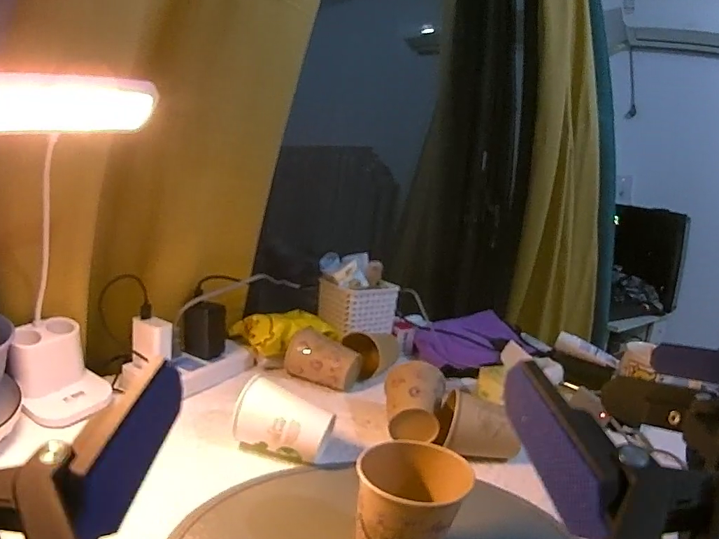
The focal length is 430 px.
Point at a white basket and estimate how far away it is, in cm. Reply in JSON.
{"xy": [347, 310], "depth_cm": 62.8}
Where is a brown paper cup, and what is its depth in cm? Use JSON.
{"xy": [413, 486], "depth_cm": 26.6}
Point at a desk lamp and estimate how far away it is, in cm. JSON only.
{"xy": [60, 391], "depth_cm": 36.0}
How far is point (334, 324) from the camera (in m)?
0.653
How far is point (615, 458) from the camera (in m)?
0.070
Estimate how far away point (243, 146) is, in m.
0.512
